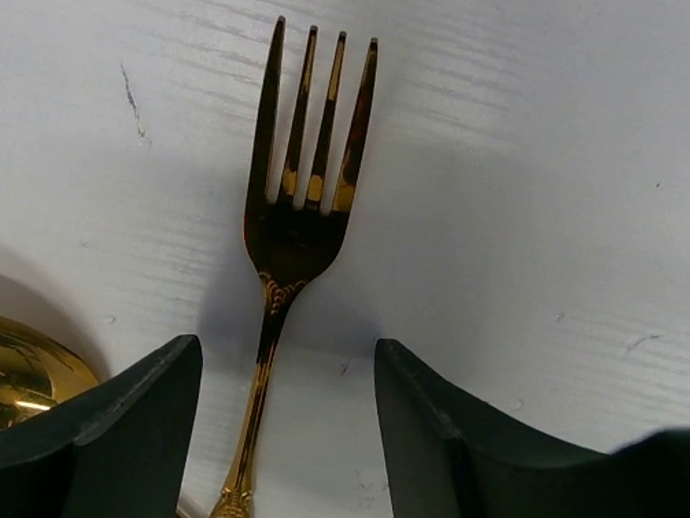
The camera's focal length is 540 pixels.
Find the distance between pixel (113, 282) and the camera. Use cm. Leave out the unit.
14.6
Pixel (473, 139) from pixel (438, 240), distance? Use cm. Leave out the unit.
2.6
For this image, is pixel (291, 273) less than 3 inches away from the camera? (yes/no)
No.
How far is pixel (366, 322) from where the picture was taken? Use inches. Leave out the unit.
5.8
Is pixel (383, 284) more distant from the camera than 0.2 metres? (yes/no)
No.
